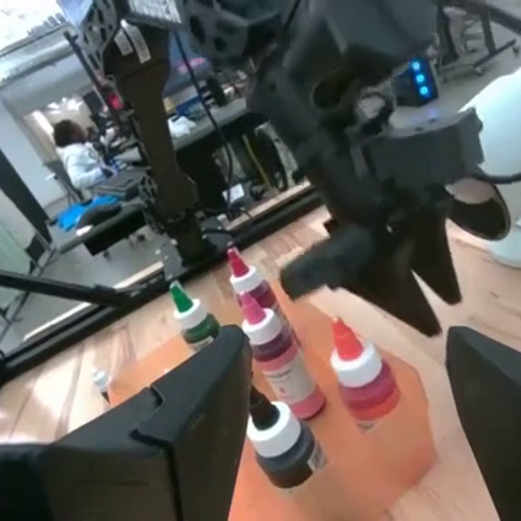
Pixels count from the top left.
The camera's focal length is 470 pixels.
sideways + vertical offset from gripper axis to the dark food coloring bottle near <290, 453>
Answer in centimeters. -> left by 1.9 cm; down by 12.6 cm
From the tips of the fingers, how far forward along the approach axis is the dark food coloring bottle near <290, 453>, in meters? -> 0.102 m
